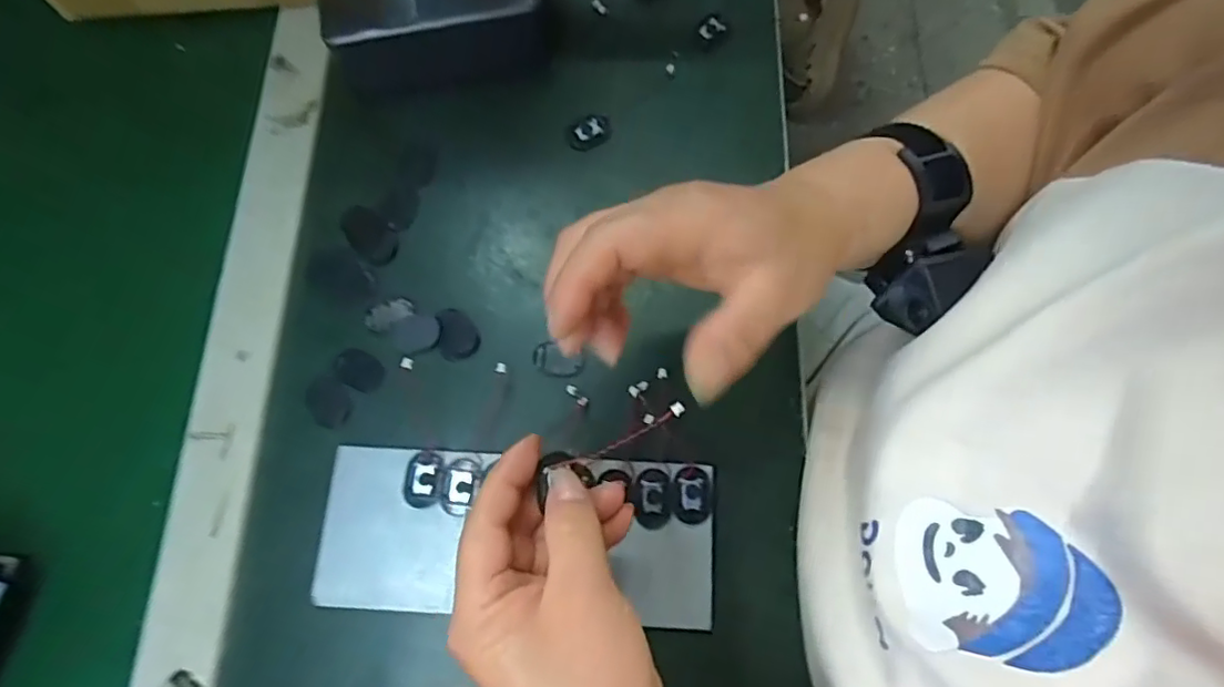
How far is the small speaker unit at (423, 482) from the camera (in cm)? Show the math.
Edge pixels: (428, 450), (418, 508)
Actual size ~ 3.1 cm
Size in pixels = sqrt((428 - 418)**2 + (508 - 450)**2) = 59 px
Focal length ~ 620 px
Depth = focal length * actual size / size in pixels = 620 * 3.1 / 59 = 32.6 cm
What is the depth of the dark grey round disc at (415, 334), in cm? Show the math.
Edge pixels: (389, 334), (440, 334)
Actual size ~ 2.9 cm
Size in pixels = 440 - 389 = 51 px
Depth = focal length * actual size / size in pixels = 620 * 2.9 / 51 = 35.3 cm
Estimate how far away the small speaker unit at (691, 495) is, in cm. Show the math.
Edge pixels: (692, 464), (694, 525)
Actual size ~ 3.1 cm
Size in pixels = sqrt((694 - 692)**2 + (525 - 464)**2) = 61 px
Depth = focal length * actual size / size in pixels = 620 * 3.1 / 61 = 31.5 cm
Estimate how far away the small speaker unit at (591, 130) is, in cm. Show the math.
Edge pixels: (567, 132), (611, 132)
Actual size ~ 2.7 cm
Size in pixels = 611 - 567 = 44 px
Depth = focal length * actual size / size in pixels = 620 * 2.7 / 44 = 38.0 cm
